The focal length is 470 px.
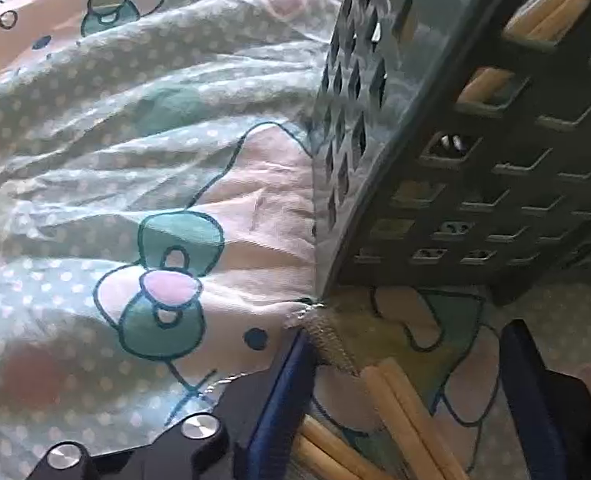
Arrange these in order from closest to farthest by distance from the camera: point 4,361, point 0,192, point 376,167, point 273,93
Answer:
point 376,167 < point 4,361 < point 0,192 < point 273,93

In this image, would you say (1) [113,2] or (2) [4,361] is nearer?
(2) [4,361]

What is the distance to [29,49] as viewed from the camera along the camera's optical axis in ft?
0.470

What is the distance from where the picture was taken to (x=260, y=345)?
0.117 meters

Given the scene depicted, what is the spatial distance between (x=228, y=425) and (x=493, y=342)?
80 mm

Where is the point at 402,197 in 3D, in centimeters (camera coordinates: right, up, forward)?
(1.9, 0.8, 8.4)

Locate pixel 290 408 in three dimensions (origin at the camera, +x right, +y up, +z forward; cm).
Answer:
(-0.2, -3.5, 9.5)

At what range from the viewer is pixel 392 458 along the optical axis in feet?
0.356

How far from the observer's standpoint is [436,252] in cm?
10.9

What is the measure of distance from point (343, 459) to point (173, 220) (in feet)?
0.251

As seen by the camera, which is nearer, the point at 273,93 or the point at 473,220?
the point at 473,220

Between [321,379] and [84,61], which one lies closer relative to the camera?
[321,379]

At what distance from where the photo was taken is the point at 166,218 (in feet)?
0.421

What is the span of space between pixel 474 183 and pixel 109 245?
0.093 meters

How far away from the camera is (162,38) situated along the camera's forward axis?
0.153 metres

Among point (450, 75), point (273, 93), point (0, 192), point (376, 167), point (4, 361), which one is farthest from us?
point (273, 93)

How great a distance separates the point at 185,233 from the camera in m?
0.127

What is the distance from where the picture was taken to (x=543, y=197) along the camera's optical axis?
85mm

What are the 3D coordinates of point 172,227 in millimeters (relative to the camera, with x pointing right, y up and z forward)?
(-34, 3, 127)

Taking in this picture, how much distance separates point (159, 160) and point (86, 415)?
74mm

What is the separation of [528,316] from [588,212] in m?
0.051

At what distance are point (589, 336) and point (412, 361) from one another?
0.066 m

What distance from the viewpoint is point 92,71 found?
144mm
